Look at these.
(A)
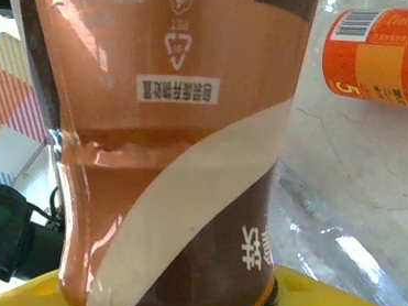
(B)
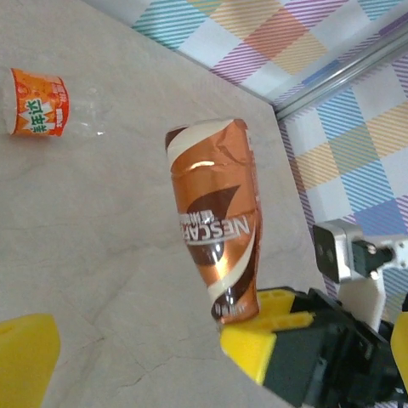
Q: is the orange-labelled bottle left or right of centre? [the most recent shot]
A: Left
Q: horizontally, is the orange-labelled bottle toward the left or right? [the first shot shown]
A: Right
